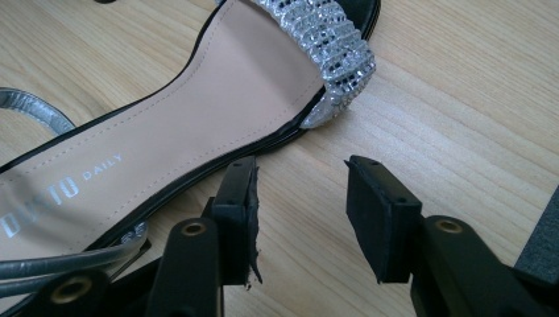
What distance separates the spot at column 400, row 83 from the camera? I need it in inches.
about 6.3 inches
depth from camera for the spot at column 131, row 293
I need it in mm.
about 61 millimetres
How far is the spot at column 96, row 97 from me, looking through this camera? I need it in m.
about 0.169 metres
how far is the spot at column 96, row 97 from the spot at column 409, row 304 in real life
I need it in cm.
about 20.3 centimetres
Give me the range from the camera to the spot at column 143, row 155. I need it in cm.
about 12.0 centimetres
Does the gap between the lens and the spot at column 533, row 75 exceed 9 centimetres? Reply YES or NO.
YES
